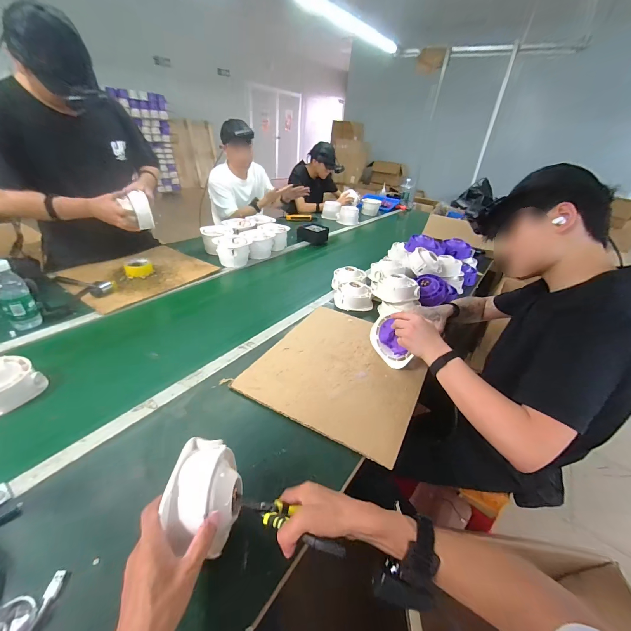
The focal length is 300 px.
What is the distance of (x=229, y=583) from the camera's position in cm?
39.3

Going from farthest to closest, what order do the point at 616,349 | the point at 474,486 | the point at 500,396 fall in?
1. the point at 474,486
2. the point at 500,396
3. the point at 616,349

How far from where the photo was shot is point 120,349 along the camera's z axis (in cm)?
76.0

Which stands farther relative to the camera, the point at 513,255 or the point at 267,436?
the point at 513,255

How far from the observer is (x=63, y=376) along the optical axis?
0.671 metres

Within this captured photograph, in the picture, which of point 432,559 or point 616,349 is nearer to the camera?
point 432,559

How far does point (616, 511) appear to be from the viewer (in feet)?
3.712

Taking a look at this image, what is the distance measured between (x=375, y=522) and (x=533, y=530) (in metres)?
1.159

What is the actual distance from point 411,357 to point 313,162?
1.646 meters

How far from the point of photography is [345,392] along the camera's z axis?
0.678 metres

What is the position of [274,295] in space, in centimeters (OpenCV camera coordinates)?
(-15.5, -7.4, 114.5)

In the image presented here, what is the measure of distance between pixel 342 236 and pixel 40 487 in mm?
1611

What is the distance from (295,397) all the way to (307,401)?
2.8 cm

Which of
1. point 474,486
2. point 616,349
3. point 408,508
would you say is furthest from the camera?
point 408,508

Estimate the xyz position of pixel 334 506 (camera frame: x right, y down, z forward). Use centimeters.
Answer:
(2.4, 23.7, 36.7)

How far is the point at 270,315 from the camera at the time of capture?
3.510 feet

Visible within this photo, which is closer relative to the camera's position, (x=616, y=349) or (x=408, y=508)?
(x=616, y=349)

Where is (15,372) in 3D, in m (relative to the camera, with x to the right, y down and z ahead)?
(-0.611, 0.117, 0.614)

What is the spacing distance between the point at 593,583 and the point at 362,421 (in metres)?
0.670

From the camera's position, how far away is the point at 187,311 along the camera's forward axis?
37.43 inches

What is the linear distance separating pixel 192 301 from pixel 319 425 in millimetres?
621

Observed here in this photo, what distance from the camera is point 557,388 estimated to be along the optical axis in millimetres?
554

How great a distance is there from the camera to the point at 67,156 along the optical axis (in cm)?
100.6
